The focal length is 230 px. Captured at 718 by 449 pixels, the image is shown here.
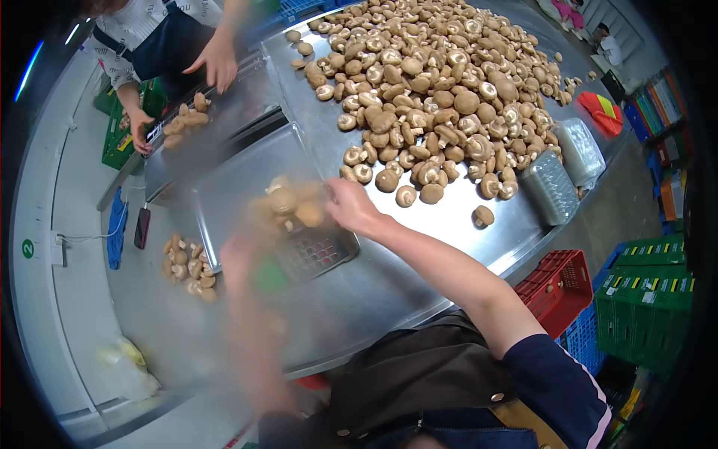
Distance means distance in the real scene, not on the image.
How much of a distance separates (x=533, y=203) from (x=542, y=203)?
4.3cm

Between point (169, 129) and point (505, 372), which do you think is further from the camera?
point (169, 129)

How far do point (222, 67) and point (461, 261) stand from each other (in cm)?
60.3

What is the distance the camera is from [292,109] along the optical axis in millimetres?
626

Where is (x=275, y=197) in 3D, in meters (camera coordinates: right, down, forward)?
(-0.133, -0.039, 0.389)

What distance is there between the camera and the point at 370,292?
52.4 cm

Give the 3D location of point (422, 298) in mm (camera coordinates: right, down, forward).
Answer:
(172, 190, 518)

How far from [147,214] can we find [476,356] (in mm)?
1061

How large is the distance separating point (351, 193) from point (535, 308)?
165.0 cm

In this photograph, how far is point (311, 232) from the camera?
49.1cm

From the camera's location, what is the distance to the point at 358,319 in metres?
0.53

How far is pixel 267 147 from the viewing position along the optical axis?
506mm

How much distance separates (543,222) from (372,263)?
0.50 m

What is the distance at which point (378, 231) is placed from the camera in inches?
13.69

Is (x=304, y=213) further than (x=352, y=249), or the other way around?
(x=352, y=249)

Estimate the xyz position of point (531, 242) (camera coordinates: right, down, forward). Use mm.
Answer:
(509, 65, 502)

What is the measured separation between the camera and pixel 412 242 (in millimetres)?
339

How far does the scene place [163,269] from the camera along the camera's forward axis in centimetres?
54.8

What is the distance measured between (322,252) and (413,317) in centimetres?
27.1

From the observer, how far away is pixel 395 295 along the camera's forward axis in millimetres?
518

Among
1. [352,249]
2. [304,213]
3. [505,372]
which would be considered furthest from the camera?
[352,249]

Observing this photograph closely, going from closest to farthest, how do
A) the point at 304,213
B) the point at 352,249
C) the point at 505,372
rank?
the point at 505,372
the point at 304,213
the point at 352,249
